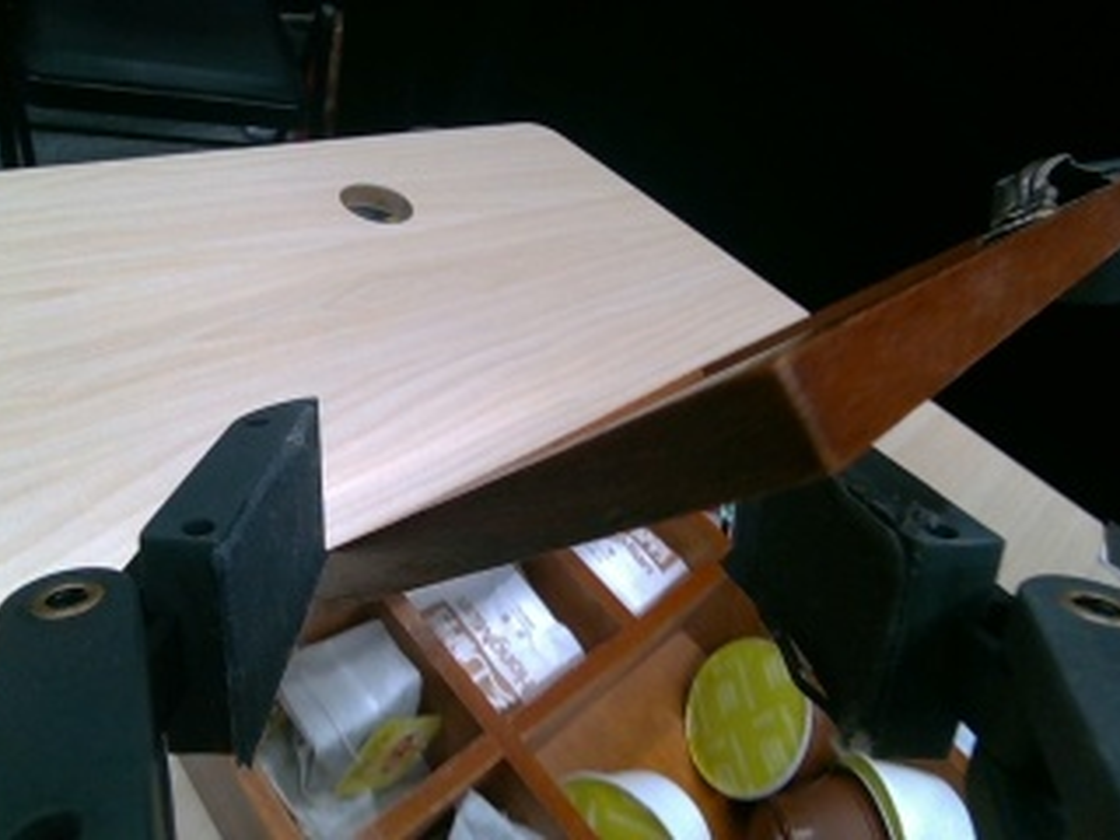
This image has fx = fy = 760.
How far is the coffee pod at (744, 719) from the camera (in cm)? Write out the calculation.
Real size ≈ 5.1 cm
Edge pixels: (705, 663), (790, 783)
Size in the image = √((790 − 705)² + (783 − 663)²) = 147 px
Depth = focal length × real size / size in the image = 760 × 5.1 / 147 = 26.4 cm
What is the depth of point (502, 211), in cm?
54.9
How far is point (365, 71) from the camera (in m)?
1.559
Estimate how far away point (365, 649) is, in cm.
22.8
